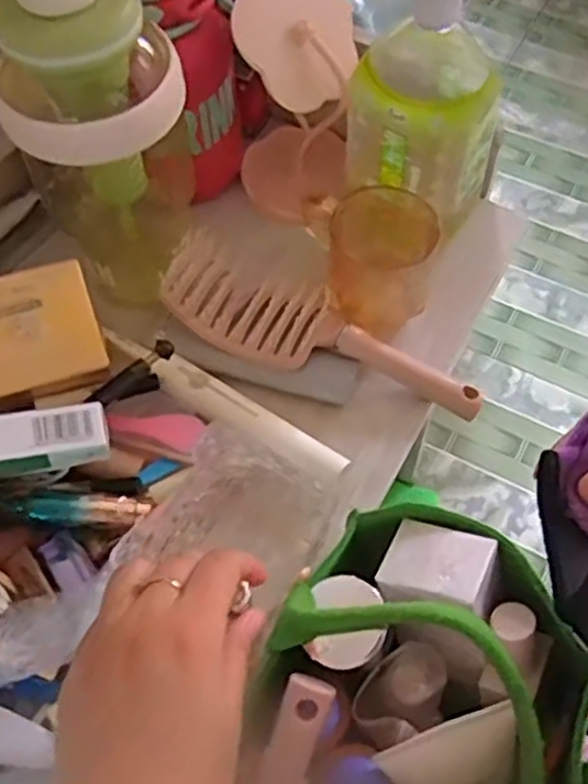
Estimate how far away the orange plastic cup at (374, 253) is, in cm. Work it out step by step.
Endpoints: (383, 185), (383, 340)
Actual size: about 11.2 cm
Size in the image = 340 - 185 = 155 px
Focal length: about 770 px
Distance from the camera = focal length * actual size / size in the image = 770 * 11.2 / 155 = 55.6 cm
